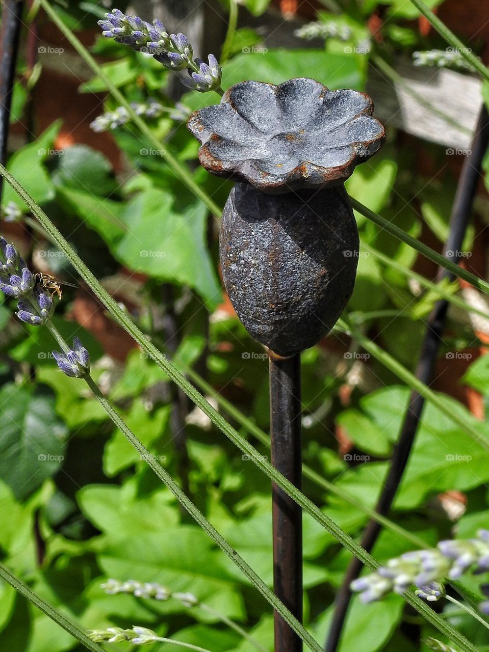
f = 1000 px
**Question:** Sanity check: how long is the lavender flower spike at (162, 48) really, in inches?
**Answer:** ~1.6 in

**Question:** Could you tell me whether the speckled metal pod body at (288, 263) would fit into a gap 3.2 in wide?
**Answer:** yep

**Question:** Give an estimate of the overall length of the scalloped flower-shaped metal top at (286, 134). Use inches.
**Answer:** ~2.2 in

